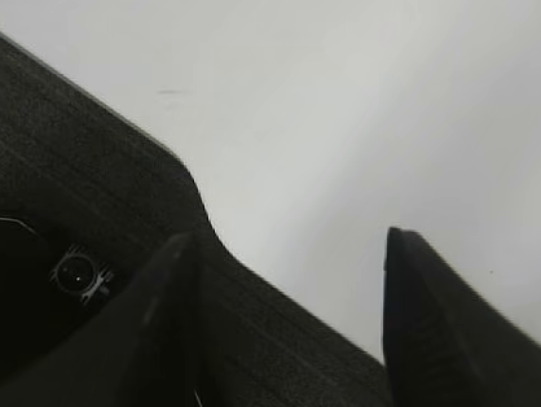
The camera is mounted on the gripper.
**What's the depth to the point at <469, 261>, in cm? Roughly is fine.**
31

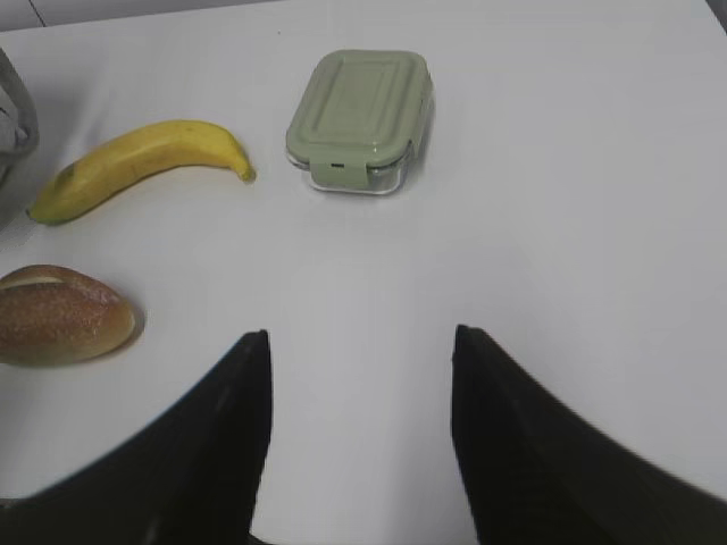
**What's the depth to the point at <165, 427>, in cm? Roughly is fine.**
8

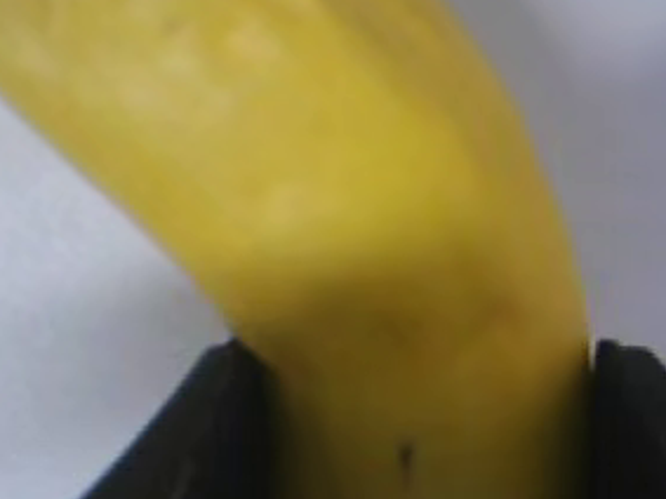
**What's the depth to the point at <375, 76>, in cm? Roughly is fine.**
11

